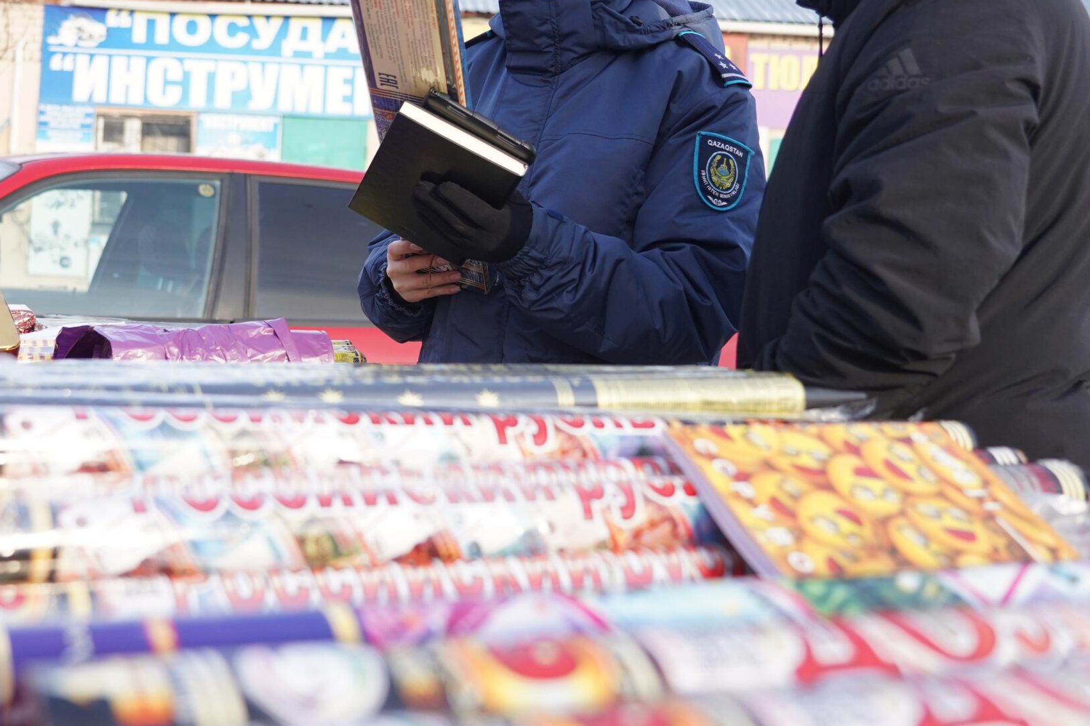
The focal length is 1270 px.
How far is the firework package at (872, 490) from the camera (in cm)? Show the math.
Opposite edges: (667, 431), (1075, 556)
Real size ≈ 34.8 cm
Apparent size = √((1075 - 667)² + (556 - 431)²) = 427 px
Distance = focal length · real size / apparent size = 1270 · 34.8 / 427 = 103.5 cm
